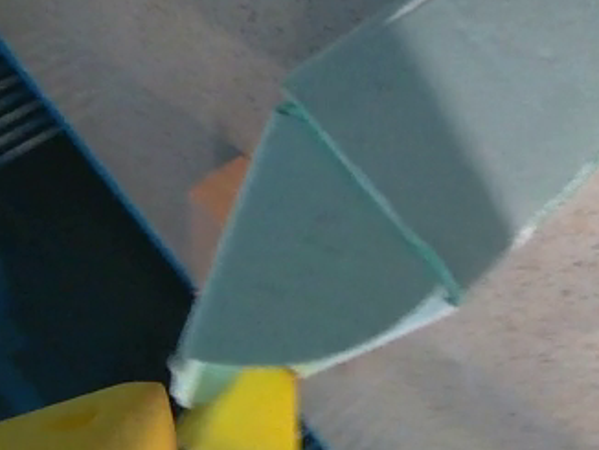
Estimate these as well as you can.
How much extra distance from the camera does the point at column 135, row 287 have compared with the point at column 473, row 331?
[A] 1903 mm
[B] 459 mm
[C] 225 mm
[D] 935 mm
[B]
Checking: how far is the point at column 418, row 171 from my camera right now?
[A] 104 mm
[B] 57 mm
[A]
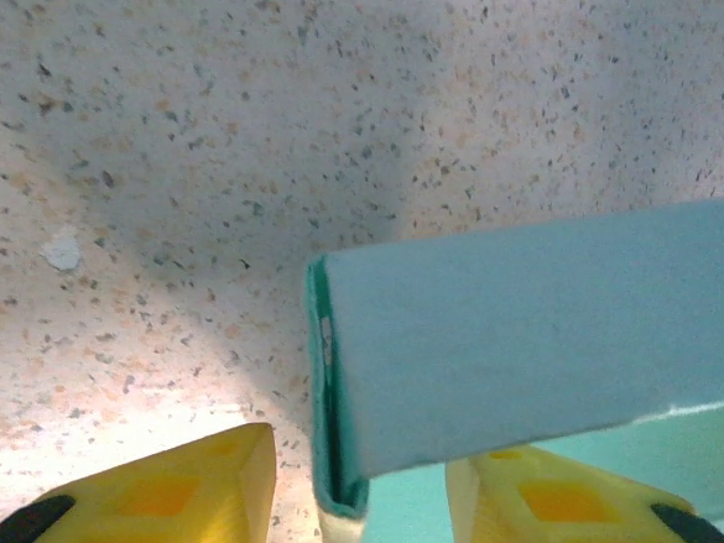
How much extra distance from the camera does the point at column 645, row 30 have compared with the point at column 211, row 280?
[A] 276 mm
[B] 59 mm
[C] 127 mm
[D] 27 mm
[B]
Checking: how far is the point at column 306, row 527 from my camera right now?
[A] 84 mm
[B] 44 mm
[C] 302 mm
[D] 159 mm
[D]
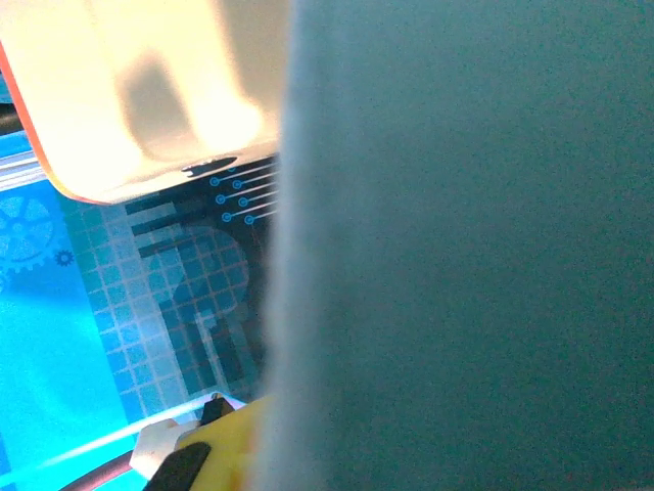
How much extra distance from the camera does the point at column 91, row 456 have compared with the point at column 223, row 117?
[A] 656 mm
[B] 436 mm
[B]
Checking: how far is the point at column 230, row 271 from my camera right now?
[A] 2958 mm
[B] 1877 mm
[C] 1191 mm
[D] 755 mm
[D]
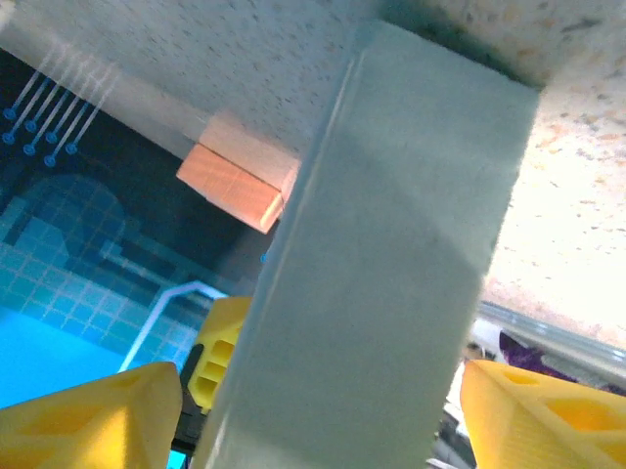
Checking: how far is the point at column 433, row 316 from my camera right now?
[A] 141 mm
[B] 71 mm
[B]
